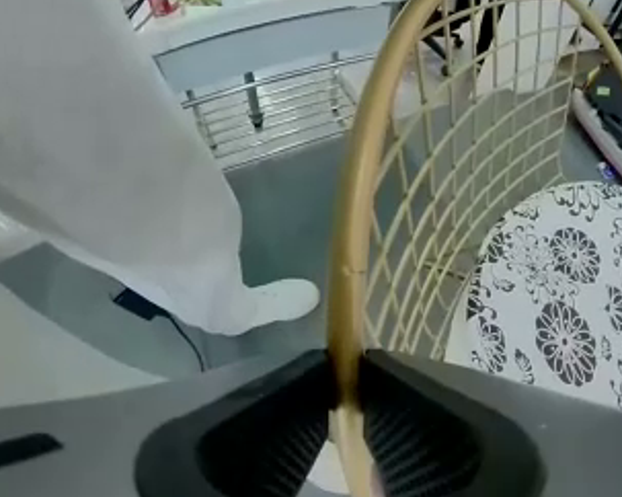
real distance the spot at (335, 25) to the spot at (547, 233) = 27.0 inches
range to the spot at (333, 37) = 27.1 inches
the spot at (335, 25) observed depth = 25.9 inches
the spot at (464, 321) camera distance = 11.9 inches
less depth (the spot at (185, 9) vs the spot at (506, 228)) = The spot at (506, 228)
